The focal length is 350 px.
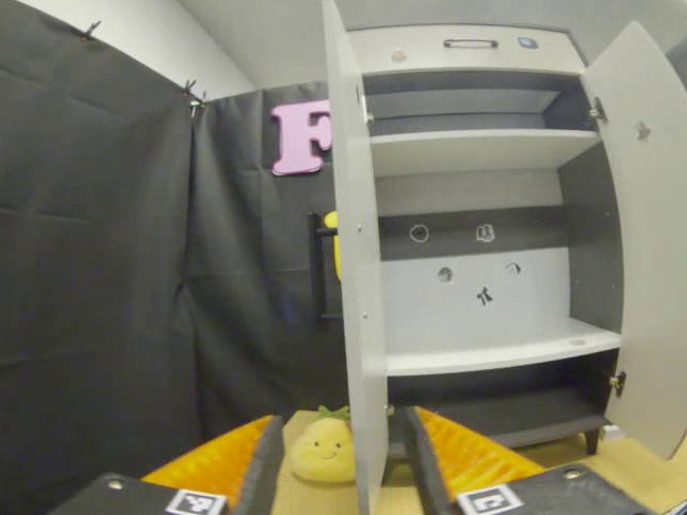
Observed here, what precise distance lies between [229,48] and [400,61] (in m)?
1.094

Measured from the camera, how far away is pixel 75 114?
31.4 cm

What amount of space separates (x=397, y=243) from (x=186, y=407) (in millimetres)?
436

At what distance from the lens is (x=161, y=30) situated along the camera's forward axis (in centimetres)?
64.4

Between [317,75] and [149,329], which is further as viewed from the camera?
[317,75]

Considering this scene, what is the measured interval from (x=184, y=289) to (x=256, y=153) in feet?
0.896

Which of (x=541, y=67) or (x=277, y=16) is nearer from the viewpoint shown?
(x=541, y=67)

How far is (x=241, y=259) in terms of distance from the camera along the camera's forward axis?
19.87 inches

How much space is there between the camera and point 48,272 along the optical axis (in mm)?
293

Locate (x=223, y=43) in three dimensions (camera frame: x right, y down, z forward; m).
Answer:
(-0.433, -0.879, 0.943)

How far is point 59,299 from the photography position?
30.6cm

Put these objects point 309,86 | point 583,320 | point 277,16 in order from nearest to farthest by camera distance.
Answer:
point 583,320
point 309,86
point 277,16

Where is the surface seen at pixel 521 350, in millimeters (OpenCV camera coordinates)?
(161, 96, 267)

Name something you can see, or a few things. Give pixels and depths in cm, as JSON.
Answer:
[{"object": "yellow plush toy", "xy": [323, 451], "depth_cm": 33.3}, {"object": "shoe cabinet", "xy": [478, 212], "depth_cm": 35.9}]

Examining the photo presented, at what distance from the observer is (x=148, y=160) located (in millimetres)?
439

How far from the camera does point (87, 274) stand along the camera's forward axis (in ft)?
1.138

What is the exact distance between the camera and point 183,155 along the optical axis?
0.501 m

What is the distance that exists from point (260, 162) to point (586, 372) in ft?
1.874
